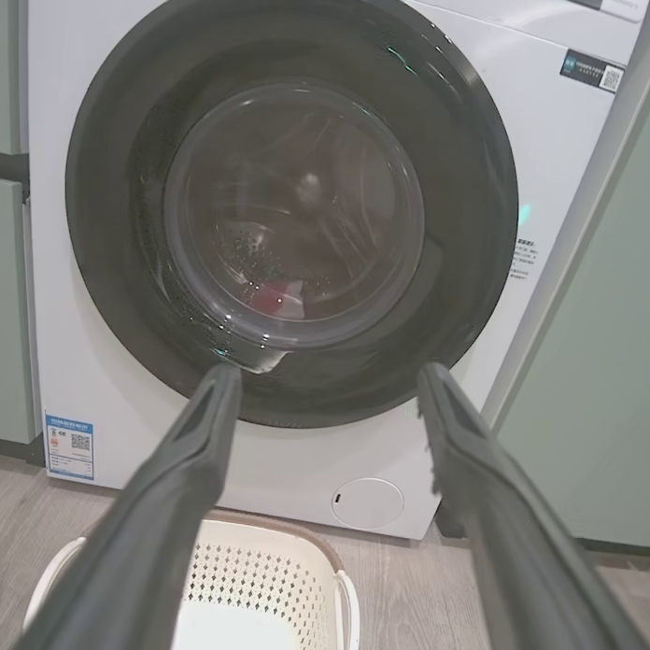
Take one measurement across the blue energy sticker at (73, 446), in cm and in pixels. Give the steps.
Real span ≈ 7.3 cm
Opposite edges: (46, 447), (93, 446)
Span in pixels = √((93 - 46)² + (447 - 446)²) = 47 px
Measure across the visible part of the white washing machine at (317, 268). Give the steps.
Real span ≈ 62.1 cm
Opposite edges: (33, 268), (540, 268)
Span in pixels = 540 - 33 = 507 px
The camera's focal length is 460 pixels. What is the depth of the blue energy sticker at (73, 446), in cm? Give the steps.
Depth = focal length · real span / span in pixels = 460 · 7.3 / 47 = 71.4 cm
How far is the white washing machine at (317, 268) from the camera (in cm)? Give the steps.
Depth = focal length · real span / span in pixels = 460 · 62.1 / 507 = 56.3 cm
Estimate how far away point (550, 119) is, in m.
0.482
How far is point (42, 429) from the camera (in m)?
0.688
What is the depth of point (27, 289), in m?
0.583
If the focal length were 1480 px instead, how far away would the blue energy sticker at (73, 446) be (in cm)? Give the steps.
Depth = focal length · real span / span in pixels = 1480 · 7.3 / 47 = 229.9 cm
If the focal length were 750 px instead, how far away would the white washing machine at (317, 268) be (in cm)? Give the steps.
Depth = focal length · real span / span in pixels = 750 · 62.1 / 507 = 91.9 cm
